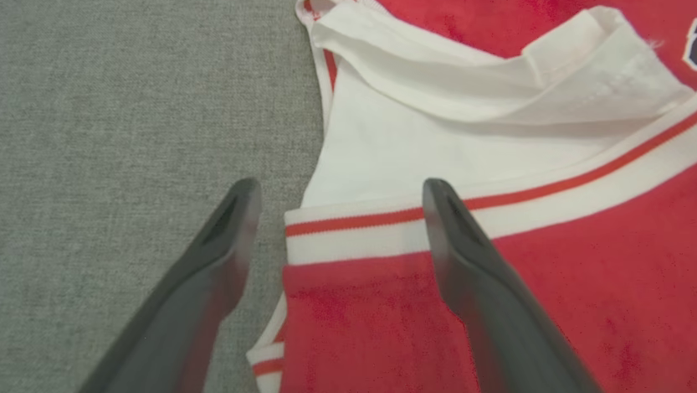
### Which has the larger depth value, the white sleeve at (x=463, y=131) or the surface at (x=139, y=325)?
The white sleeve at (x=463, y=131) lies farther out.

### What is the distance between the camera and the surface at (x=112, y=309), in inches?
Somewhere near 5.0 in.

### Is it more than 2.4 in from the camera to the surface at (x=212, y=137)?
yep

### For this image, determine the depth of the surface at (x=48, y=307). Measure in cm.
The camera is 12.5 cm from the surface at (x=48, y=307).

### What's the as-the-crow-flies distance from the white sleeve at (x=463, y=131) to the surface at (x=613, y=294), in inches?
Somewhere around 2.7 in.

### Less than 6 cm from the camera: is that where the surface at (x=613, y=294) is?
nope

